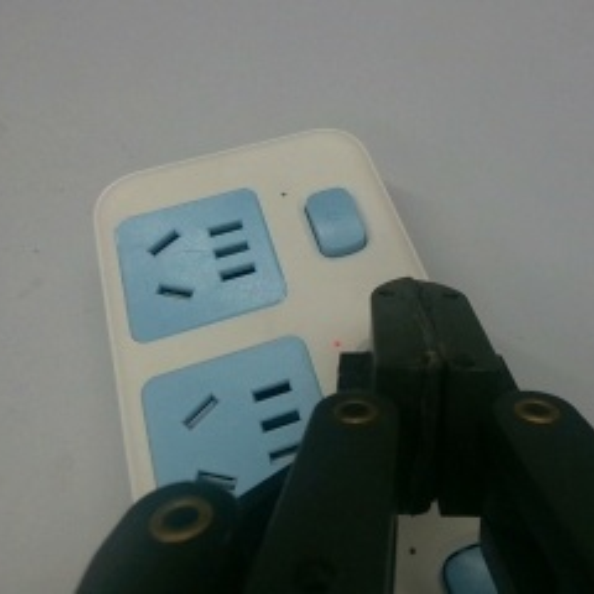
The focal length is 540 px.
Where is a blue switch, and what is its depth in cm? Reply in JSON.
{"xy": [332, 223], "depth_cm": 12.7}
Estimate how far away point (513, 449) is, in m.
0.06
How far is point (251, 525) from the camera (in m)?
0.06
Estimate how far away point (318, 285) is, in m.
0.12
